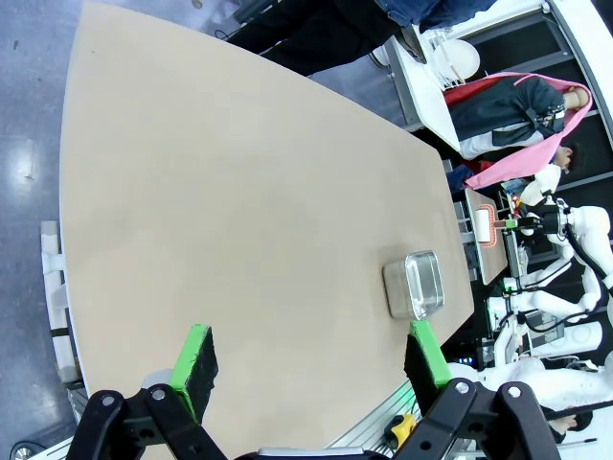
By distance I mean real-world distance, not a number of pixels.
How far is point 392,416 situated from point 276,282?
0.66 m

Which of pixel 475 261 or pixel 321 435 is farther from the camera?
pixel 475 261

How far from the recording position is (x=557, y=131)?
154.0 centimetres

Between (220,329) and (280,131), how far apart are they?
0.30m

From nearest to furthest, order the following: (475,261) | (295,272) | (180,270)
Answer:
1. (180,270)
2. (295,272)
3. (475,261)

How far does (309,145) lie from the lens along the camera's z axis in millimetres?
554

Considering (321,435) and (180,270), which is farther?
(321,435)

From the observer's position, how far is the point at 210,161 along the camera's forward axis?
1.281ft

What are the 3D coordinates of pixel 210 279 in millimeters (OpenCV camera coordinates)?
(-101, 46, 357)

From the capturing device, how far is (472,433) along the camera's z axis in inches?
3.50

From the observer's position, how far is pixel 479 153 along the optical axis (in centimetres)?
189.8

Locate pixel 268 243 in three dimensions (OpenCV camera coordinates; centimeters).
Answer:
(-4.7, 1.1, 43.5)

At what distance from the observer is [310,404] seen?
42.3 cm

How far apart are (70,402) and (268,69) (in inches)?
43.71

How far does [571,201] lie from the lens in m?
3.75

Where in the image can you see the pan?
(414, 286)

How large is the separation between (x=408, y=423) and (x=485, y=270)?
4.650 feet

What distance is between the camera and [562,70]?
3628mm
